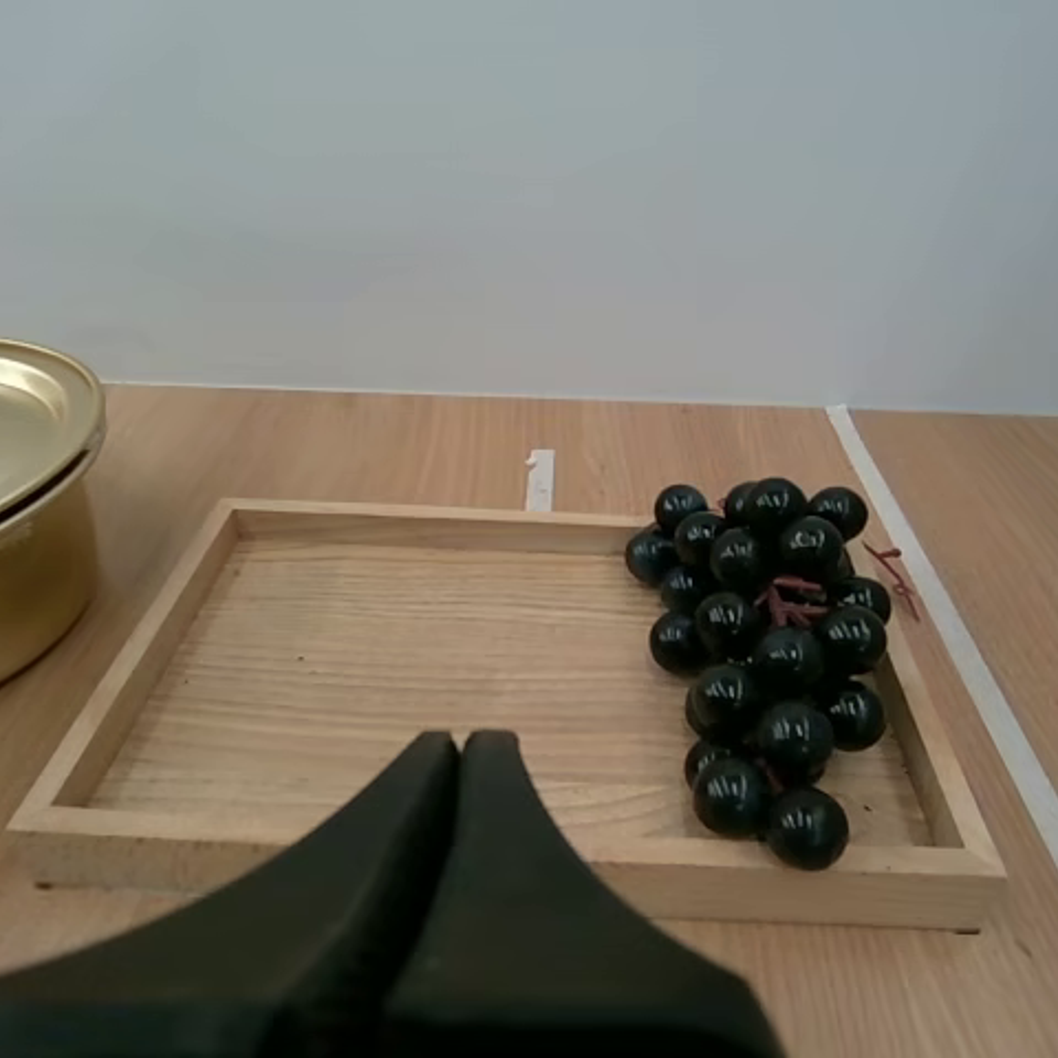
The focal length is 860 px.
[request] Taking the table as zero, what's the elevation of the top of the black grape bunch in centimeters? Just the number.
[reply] 6.4
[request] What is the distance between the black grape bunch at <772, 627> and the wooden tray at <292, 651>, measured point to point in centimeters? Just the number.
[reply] 16.5
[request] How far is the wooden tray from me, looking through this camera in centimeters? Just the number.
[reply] 30.1
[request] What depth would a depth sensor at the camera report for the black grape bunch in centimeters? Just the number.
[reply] 27.9
